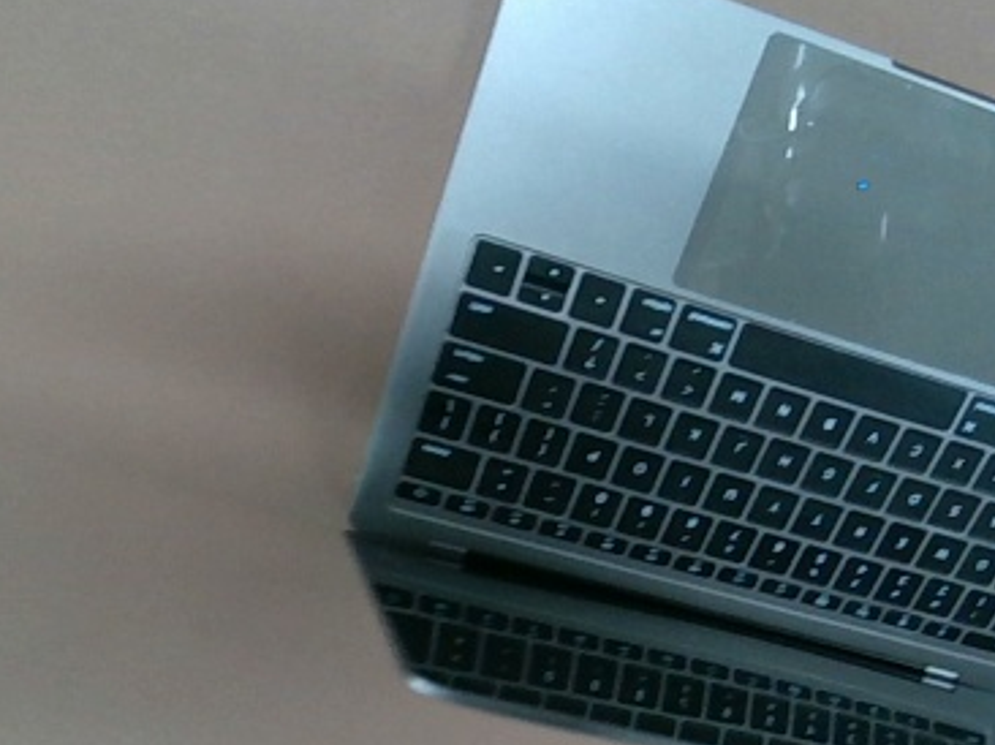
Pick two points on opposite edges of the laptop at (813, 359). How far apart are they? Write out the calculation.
Real span ≈ 23.2 cm
Endpoints: (673, 743), (919, 71)
Span in the image = √((919 − 673)² + (743 − 71)²) = 716 px
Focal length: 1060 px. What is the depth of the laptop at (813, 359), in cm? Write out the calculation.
Depth = focal length × real span / span in the image = 1060 × 23.2 / 716 = 34.3 cm
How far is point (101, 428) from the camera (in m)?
0.379
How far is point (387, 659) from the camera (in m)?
0.428
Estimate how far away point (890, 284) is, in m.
0.365
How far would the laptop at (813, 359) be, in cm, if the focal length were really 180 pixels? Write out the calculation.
Depth = focal length × real span / span in the image = 180 × 23.2 / 716 = 5.8 cm
